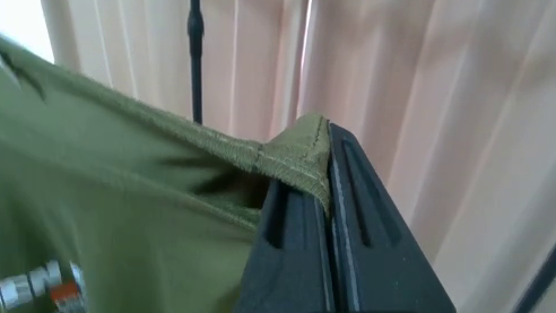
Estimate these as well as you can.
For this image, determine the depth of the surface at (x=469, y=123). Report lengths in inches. The surface at (x=469, y=123) sits about 30.5 in away.
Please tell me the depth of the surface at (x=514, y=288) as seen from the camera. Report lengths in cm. Around 89.8 cm.
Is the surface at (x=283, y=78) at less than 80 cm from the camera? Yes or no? no
